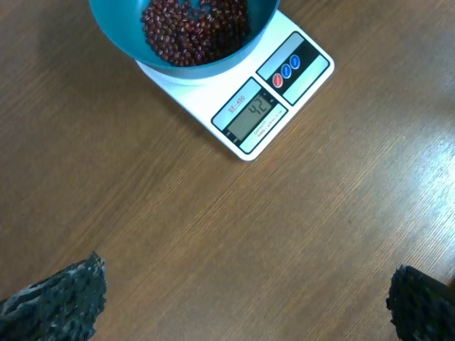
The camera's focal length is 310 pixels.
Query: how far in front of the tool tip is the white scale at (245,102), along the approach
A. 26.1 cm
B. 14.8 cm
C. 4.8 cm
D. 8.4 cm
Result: A. 26.1 cm
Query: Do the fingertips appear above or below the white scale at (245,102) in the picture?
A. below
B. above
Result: A. below
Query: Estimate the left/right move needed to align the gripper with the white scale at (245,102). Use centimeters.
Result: 0.8 cm to the left
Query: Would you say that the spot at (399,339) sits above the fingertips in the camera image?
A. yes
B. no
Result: B. no
